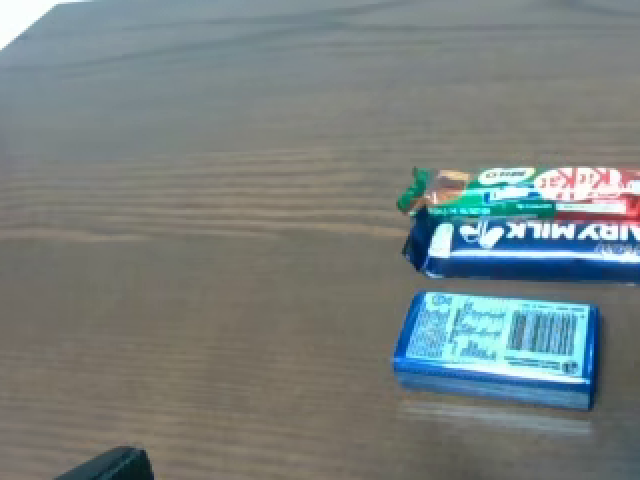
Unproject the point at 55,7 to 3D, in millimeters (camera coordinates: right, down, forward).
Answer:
(-266, -240, 737)

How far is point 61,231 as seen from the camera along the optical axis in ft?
1.381

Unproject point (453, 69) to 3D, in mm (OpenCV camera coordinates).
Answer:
(91, -117, 437)

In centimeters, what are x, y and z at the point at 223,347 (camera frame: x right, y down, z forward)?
(-4.3, 5.0, 31.4)

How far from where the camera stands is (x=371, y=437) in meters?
0.255

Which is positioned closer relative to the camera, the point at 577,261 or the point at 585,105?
the point at 577,261

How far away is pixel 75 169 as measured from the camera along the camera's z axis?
1.547 ft

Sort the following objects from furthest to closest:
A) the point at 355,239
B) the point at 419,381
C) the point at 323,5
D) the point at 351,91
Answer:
the point at 323,5
the point at 351,91
the point at 355,239
the point at 419,381

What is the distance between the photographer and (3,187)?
1.572ft

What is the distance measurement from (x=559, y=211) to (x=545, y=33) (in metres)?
0.207

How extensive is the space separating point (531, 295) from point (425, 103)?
0.583 feet

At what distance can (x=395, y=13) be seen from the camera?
1.713 feet

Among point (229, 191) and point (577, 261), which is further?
point (229, 191)

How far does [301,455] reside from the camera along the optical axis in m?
0.260

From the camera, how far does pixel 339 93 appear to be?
17.87 inches

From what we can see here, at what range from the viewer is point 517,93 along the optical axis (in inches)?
15.64

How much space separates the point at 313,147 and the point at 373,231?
0.308 feet

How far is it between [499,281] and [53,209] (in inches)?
11.43

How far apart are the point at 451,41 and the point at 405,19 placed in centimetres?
6.1

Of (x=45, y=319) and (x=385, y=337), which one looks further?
(x=45, y=319)

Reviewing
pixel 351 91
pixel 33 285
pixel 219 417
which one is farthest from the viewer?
pixel 351 91

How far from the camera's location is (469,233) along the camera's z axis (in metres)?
0.296

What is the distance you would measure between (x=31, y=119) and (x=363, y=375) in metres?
0.387
